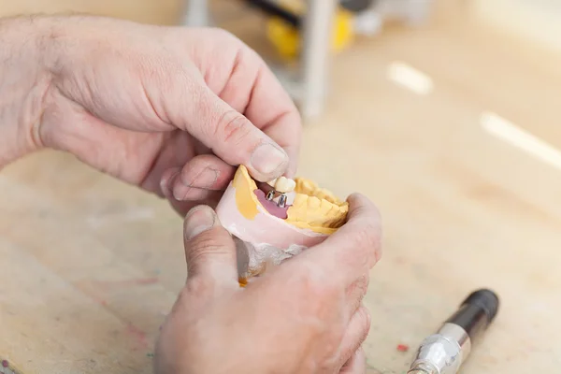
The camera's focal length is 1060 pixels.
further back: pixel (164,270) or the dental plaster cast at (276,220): pixel (164,270)
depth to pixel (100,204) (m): 0.744
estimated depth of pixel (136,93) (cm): 60.3
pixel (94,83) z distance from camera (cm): 61.0
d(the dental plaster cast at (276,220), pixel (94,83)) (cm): 14.2
